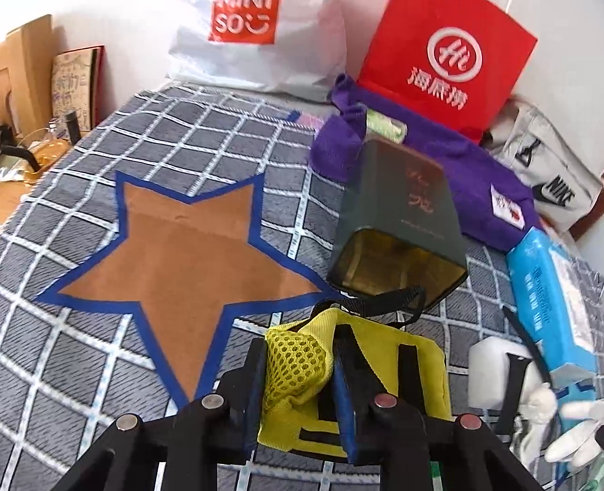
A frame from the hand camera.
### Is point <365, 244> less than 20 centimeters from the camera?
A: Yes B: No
A

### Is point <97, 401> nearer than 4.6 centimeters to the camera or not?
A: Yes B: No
B

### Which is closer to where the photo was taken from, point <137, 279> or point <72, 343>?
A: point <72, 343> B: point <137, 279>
A

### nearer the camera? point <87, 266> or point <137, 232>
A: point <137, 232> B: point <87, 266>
B

